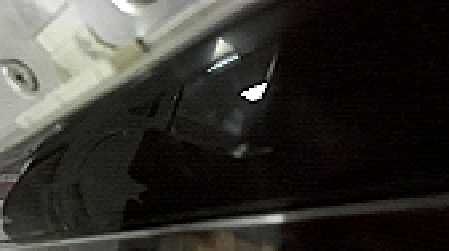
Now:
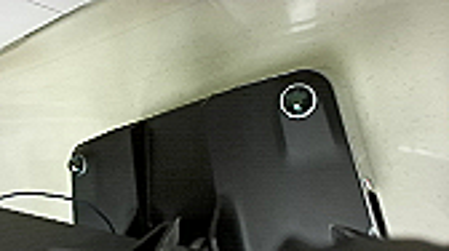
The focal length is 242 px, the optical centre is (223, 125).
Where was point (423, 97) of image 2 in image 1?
out of view
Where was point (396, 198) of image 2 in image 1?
out of view
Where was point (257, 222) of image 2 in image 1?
out of view
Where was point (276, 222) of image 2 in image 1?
out of view
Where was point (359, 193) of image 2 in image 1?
out of view
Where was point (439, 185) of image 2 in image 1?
out of view
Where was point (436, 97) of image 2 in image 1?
out of view
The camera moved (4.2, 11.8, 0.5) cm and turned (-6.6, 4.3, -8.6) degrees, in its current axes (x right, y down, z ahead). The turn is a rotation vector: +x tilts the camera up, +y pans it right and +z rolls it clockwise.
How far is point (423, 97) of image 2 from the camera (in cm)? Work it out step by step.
Match in image 1: out of view, so can't triangulate
Estimated depth ~ 53.1 cm
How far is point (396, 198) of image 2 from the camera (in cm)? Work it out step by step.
Match in image 1: out of view, so can't triangulate
Estimated depth ~ 55.1 cm
